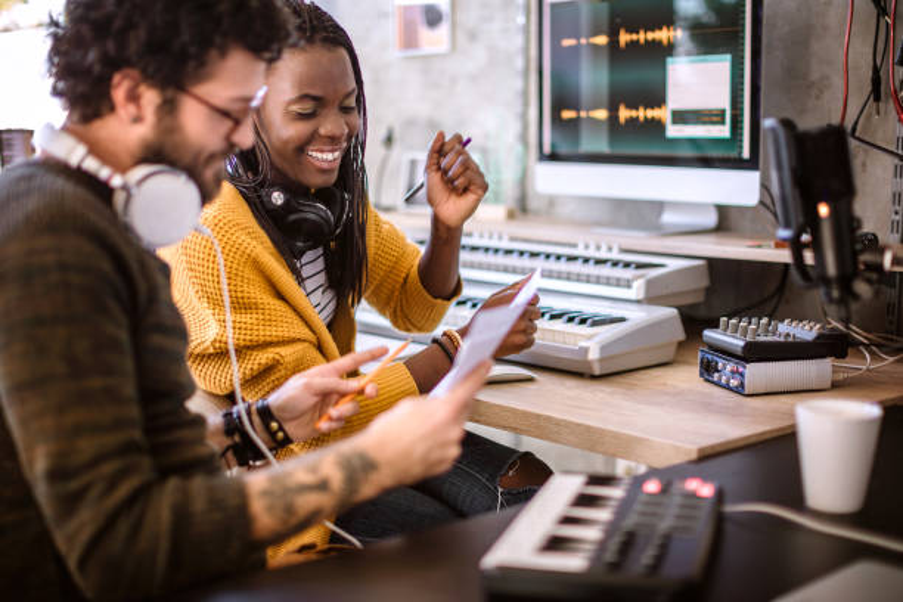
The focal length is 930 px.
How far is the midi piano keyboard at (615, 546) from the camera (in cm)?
83.3
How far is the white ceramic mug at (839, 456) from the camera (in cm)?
97.3
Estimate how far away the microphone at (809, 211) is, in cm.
105.1
